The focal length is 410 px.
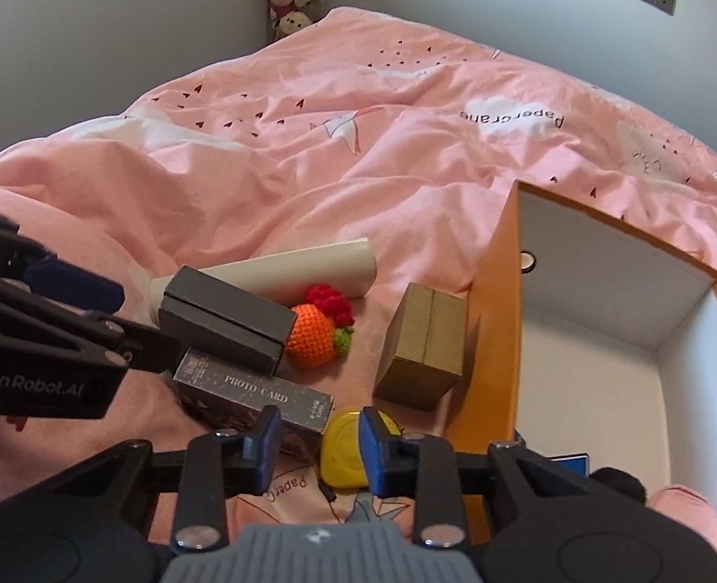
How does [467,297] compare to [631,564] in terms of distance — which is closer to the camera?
[631,564]

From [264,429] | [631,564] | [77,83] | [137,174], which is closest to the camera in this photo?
[631,564]

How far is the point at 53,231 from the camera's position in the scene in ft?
0.69

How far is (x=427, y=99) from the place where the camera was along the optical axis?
633mm

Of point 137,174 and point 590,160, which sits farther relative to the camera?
point 590,160

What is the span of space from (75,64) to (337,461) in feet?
4.84

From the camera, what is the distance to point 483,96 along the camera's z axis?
62.9 centimetres

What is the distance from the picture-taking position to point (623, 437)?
27.3cm

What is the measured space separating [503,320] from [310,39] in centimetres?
88.9

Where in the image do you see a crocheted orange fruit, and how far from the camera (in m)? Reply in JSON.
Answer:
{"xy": [314, 334], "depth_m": 0.259}

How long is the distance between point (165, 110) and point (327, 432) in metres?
0.44

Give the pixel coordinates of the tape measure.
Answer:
[347,443]

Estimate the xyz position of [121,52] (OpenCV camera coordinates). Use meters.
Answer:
(-0.825, -0.884, 1.147)

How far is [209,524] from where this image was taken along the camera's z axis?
0.06m

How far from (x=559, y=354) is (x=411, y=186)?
21.3 centimetres

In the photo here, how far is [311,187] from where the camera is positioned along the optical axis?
1.353 feet

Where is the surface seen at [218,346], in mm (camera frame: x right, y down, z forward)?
(-76, 29, 217)

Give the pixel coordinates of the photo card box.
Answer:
[261,396]

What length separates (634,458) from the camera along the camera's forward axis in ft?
0.85

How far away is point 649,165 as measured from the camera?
0.65 meters
